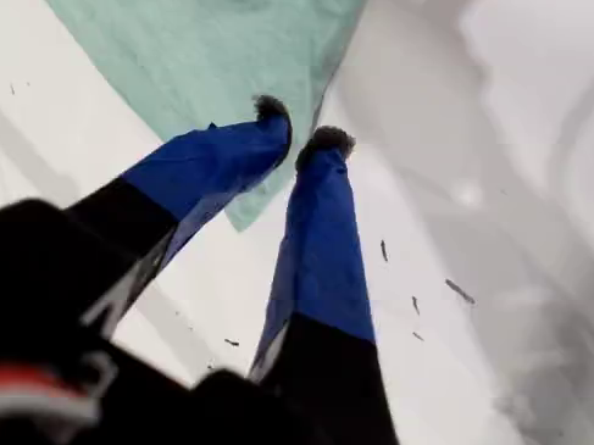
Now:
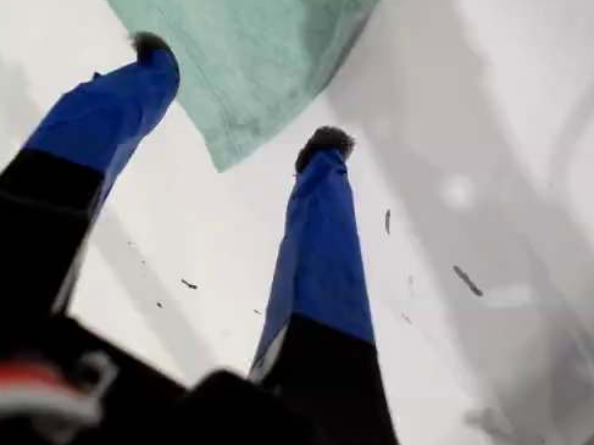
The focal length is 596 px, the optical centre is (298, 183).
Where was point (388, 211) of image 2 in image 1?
[383, 241]
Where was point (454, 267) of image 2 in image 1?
[446, 281]
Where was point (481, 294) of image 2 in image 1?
[473, 302]
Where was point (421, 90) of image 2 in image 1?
[390, 134]
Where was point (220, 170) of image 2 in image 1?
[239, 231]
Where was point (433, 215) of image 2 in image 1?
[421, 237]
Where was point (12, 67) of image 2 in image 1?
[66, 178]
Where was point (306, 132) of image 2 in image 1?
hidden
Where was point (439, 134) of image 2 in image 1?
[411, 167]
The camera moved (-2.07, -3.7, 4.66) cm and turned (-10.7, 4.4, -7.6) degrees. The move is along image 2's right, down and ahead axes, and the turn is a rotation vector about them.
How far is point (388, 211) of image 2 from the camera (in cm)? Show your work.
Same point in image 1: (383, 241)
Lens distortion: small
With the camera's turn undone = (383, 241) rotated by (10.7, -4.4, 7.6) degrees = (336, 137)
Shift in y = 137 - 211 = -74 px
Pixels from centre = 137 - 183 = -46 px
Depth = (focal length × move down - pixels from centre × move ahead) / shift = (596 × (-3.7) - (-46) × 4.66) / (-74) = (-2205.2 - (-214.36)) / (-74) = -1990.84 / (-74) = 26.9 cm
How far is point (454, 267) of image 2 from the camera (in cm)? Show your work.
Same point in image 1: (446, 281)
Lens distortion: small
With the camera's turn undone = (446, 281) rotated by (10.7, -4.4, 7.6) degrees = (390, 184)
Shift in y = 184 - 267 = -83 px
Pixels from centre = 184 - 183 = 1 px
Depth = (focal length × move down - pixels from centre × move ahead) / shift = (596 × (-3.7) - 1 × 4.66) / (-83) = (-2205.2 - 4.66) / (-83) = -2209.86 / (-83) = 26.6 cm
